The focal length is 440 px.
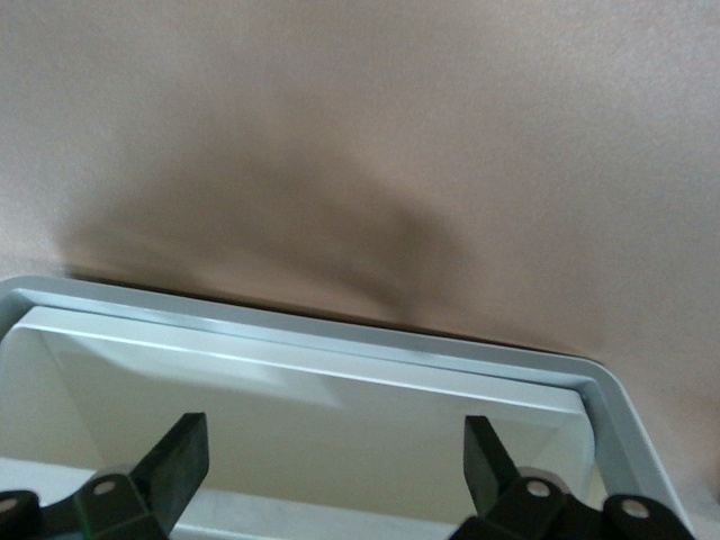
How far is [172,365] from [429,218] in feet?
0.433

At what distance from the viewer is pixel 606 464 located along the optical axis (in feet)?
0.566

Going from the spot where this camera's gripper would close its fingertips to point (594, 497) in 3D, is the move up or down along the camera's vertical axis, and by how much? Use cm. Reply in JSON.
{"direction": "down", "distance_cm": 3.0}

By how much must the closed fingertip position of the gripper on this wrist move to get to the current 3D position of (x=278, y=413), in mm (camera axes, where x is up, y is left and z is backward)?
(-7, 32, -52)

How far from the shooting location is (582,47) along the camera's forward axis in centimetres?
12.4

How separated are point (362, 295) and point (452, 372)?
0.171 feet

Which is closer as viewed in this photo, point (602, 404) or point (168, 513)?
point (168, 513)

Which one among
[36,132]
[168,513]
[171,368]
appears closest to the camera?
[168,513]

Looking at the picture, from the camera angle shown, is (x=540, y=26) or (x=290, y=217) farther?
(x=290, y=217)

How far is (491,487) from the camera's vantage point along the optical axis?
0.394 ft

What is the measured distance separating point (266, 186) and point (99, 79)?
6.6 cm

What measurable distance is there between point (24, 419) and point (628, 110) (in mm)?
272

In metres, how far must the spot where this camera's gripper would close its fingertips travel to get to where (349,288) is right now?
0.063

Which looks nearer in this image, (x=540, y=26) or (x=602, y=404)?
(x=540, y=26)

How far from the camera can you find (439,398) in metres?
0.190

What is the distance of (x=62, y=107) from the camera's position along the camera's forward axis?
157mm

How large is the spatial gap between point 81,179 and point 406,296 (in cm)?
14.3

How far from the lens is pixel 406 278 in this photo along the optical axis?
18.5 centimetres

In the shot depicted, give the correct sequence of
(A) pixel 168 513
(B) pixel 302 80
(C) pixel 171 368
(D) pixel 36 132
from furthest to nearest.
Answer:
1. (C) pixel 171 368
2. (D) pixel 36 132
3. (B) pixel 302 80
4. (A) pixel 168 513

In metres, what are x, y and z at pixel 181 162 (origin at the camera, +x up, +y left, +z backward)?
(0.043, 0.069, -0.165)

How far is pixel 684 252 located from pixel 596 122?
0.065 meters

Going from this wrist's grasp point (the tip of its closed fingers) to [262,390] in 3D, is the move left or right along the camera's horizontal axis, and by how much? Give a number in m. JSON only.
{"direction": "left", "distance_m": 0.037}

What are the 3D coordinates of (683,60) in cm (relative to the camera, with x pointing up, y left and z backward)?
(6.1, -9.2, -12.4)

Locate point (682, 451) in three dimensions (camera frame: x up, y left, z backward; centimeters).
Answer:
(-9.5, -17.1, -23.2)

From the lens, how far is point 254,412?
21.8 centimetres

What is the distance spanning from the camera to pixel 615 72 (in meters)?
0.127

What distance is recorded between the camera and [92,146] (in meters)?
0.166
